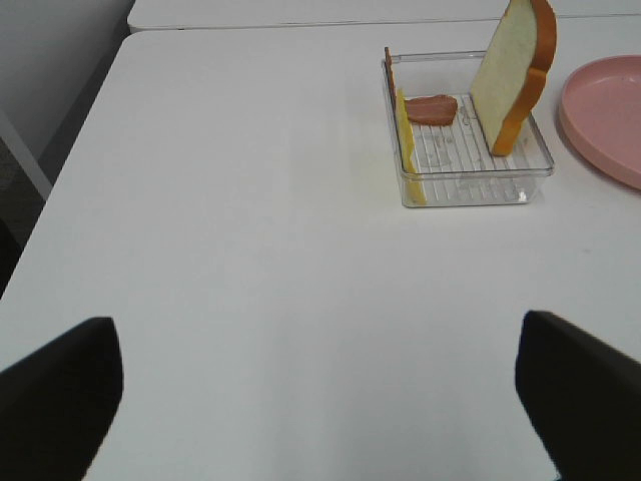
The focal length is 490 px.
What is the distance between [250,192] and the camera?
48.9 cm

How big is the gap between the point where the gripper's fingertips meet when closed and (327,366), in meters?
0.261

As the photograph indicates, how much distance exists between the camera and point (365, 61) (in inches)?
24.82

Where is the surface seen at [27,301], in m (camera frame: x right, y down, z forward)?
(-0.242, 0.069, 0.415)

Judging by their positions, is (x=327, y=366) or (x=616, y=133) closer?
(x=327, y=366)

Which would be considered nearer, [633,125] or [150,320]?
[150,320]

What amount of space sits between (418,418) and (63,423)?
0.954ft

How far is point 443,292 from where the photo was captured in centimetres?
40.9

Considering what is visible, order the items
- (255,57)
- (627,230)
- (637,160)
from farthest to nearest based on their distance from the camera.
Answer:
(255,57) → (637,160) → (627,230)

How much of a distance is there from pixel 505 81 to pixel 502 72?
1.2cm

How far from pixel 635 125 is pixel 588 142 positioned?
0.086 metres

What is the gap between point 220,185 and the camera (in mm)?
496

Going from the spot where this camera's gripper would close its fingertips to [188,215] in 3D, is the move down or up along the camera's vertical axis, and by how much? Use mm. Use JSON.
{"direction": "up", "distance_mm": 34}

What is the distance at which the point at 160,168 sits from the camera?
1.688ft

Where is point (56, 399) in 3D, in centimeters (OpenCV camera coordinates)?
(-4.9, 3.4, 9.3)

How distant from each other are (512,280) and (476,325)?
5.7cm

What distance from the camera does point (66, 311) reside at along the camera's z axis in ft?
1.337

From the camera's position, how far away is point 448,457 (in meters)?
0.326

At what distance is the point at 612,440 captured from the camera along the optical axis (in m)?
0.088

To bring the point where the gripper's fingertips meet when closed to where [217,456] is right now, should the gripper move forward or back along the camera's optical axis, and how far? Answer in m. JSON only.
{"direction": "forward", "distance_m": 0.210}

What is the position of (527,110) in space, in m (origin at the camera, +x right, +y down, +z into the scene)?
(0.194, -0.100, 0.464)

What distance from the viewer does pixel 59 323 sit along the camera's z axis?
15.77 inches

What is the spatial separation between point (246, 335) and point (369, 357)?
96 millimetres

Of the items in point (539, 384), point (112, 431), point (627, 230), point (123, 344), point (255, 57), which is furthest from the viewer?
point (255, 57)

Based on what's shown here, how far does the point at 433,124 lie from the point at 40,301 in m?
0.418

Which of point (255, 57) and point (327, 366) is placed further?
point (255, 57)

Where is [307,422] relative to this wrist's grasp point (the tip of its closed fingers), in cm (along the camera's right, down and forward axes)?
(-0.7, 10.9, 22.3)
